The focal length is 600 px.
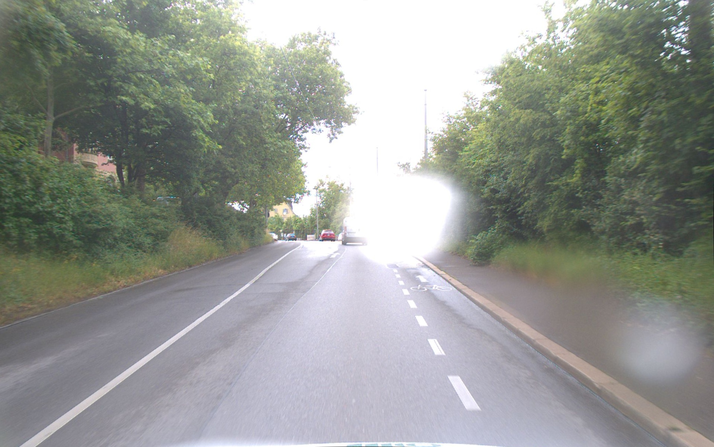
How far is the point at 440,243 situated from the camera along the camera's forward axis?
34.6m

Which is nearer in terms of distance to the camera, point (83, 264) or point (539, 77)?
point (83, 264)

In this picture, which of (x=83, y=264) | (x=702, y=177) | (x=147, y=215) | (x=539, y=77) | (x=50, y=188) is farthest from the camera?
(x=147, y=215)

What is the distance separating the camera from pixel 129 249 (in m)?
18.0

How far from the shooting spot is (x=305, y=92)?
39.9 m

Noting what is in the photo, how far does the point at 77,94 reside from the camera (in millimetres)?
22491

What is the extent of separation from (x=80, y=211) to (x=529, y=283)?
11.4 meters

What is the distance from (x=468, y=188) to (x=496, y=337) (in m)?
17.0

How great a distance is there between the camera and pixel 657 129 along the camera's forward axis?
8.80 m

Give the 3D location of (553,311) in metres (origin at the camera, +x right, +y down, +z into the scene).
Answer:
(3.05, 1.40, 9.61)

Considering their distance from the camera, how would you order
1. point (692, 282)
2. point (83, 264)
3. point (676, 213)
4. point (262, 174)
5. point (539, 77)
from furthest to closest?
point (262, 174)
point (539, 77)
point (83, 264)
point (676, 213)
point (692, 282)

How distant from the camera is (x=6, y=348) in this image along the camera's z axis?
332 inches

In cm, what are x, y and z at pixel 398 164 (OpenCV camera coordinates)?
(332, -491, 5636)

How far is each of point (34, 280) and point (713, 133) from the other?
12.5m

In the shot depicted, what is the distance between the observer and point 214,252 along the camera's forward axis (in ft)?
91.6

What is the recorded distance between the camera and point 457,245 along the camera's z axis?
2709cm

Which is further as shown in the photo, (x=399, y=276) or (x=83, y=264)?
(x=399, y=276)

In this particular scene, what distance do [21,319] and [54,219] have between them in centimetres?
493

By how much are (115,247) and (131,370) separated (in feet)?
41.3

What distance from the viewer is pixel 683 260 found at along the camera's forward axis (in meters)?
8.12

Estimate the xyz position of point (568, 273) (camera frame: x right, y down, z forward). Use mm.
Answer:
(3991, 994, 11664)

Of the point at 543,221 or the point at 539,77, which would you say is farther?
the point at 539,77

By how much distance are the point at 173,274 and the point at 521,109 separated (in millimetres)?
12636
